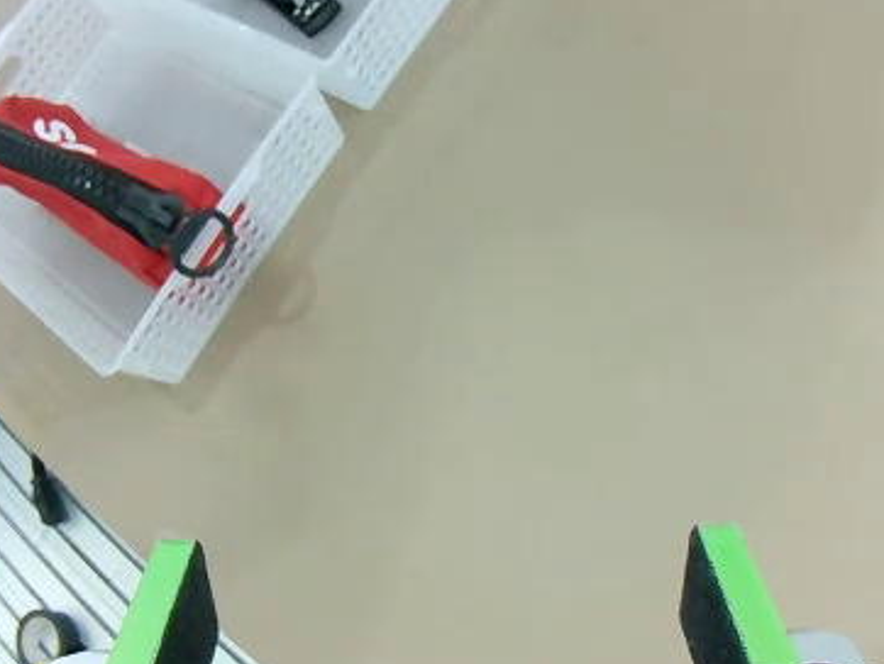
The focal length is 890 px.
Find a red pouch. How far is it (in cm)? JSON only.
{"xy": [128, 201], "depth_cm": 47.9}
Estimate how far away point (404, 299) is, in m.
0.515
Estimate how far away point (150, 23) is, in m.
0.609
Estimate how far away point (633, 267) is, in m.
0.478
